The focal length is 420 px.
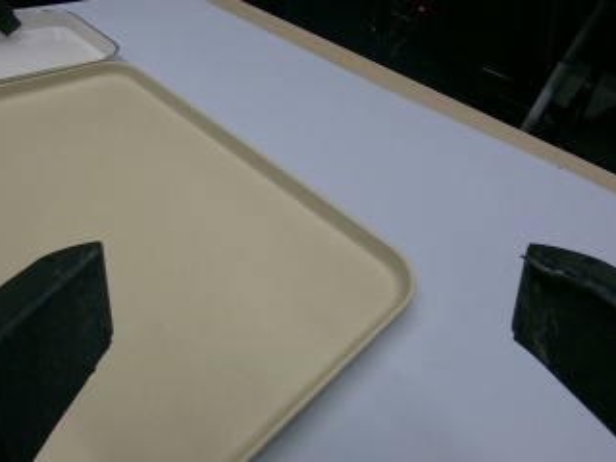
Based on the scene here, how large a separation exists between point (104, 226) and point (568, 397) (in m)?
0.295

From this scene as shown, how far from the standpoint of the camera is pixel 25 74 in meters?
0.369

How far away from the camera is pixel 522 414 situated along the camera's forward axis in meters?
0.228

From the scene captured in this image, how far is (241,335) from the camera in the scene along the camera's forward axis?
230 millimetres

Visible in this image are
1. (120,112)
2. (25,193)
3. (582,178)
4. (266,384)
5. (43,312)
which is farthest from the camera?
(582,178)

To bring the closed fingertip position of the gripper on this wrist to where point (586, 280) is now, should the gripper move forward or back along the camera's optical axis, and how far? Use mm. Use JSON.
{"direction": "back", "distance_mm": 36}

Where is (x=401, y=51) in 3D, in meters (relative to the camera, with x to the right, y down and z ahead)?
(0.433, -0.847, 2.000)

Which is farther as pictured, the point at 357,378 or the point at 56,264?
the point at 357,378

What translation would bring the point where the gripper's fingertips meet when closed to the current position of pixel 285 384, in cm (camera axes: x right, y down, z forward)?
(-1.1, 7.2, 10.2)

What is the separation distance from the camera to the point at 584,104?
103.0 centimetres

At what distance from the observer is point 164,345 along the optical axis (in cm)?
21.8

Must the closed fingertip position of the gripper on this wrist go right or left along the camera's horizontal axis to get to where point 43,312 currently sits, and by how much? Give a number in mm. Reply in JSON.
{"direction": "left", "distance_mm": 42}

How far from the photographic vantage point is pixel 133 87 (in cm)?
40.2

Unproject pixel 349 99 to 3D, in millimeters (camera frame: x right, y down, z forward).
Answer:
(44, -144, 460)

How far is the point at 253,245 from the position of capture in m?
0.280

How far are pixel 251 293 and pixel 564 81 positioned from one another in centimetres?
157.3

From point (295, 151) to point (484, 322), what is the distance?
0.670 ft

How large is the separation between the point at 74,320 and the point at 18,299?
0.012 m

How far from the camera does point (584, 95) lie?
1009 mm

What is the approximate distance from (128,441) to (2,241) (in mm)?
156

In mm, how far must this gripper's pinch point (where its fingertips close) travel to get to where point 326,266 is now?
166

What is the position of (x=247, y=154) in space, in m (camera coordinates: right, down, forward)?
(-0.051, -0.063, 0.341)

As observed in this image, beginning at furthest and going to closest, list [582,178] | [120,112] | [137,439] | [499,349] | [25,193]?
[582,178] → [120,112] → [25,193] → [499,349] → [137,439]

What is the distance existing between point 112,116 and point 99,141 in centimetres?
4.2

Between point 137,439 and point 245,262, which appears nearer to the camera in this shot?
point 137,439

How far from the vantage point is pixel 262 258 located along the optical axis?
0.273 meters
